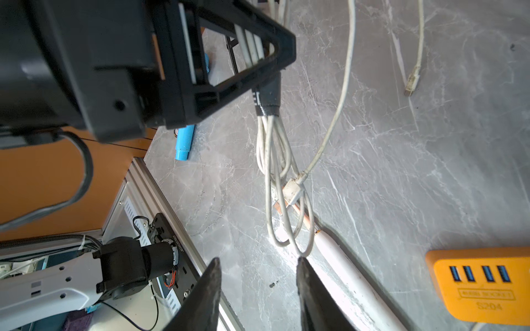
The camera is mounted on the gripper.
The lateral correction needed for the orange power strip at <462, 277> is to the right.
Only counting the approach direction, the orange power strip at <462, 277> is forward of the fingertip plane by 0.05 metres.
